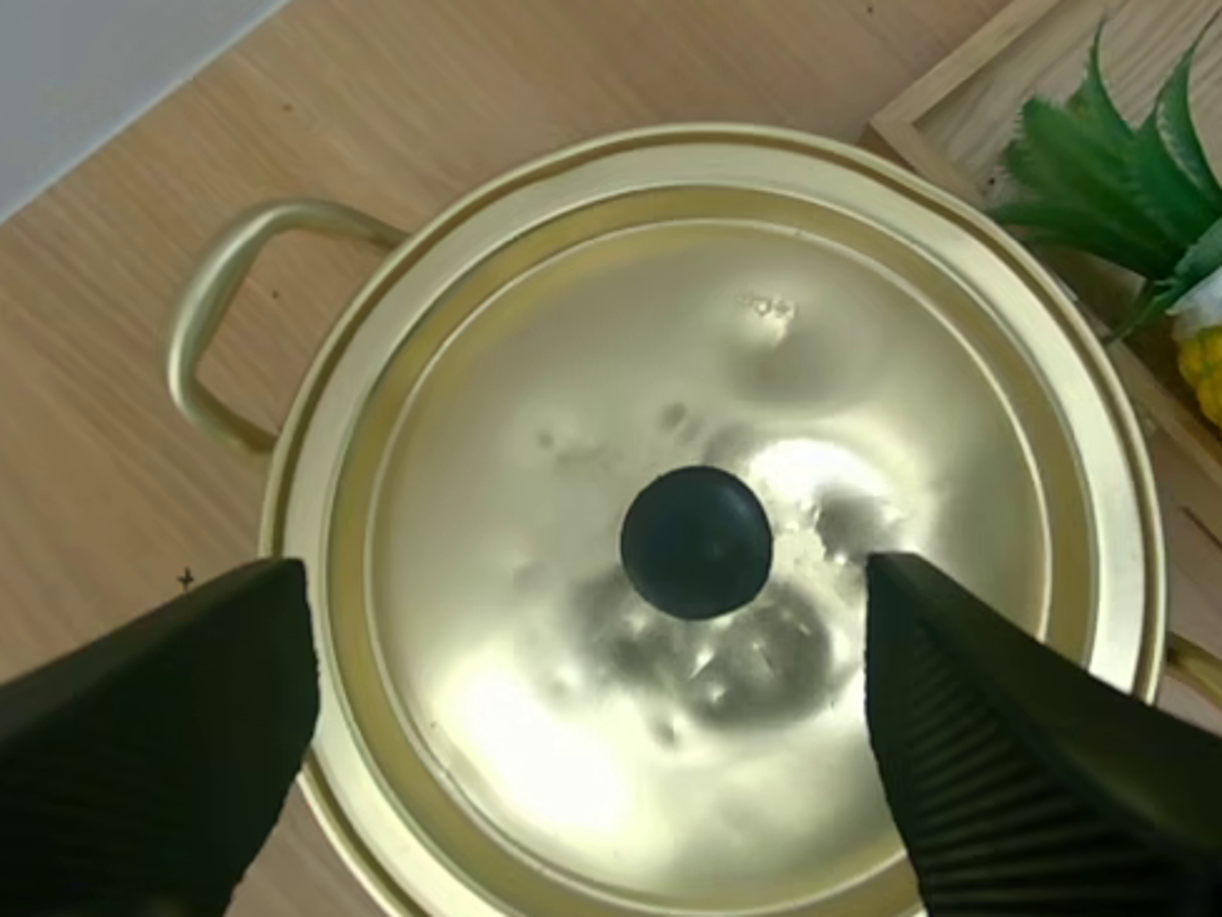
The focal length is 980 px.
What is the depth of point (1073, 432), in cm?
18.9
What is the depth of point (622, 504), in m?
0.187
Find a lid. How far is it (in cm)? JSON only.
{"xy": [559, 772], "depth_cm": 18.1}
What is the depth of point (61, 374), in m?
0.269
